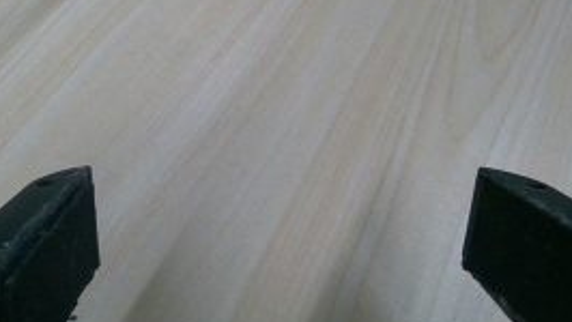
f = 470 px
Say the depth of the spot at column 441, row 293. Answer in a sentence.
From the lens, the spot at column 441, row 293 is about 127 mm away.

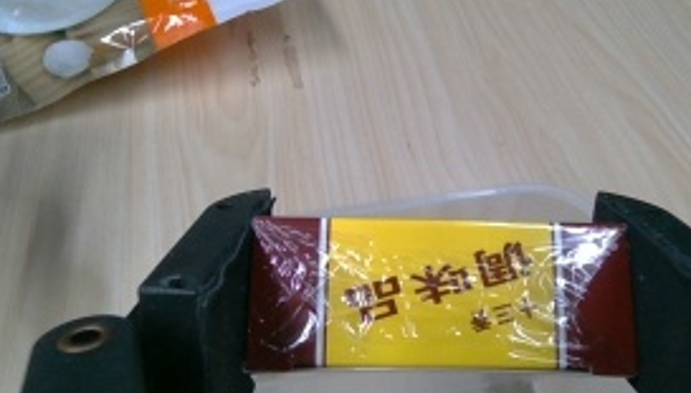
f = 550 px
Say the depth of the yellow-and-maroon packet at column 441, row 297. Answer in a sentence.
From the lens, the yellow-and-maroon packet at column 441, row 297 is about 80 mm away.

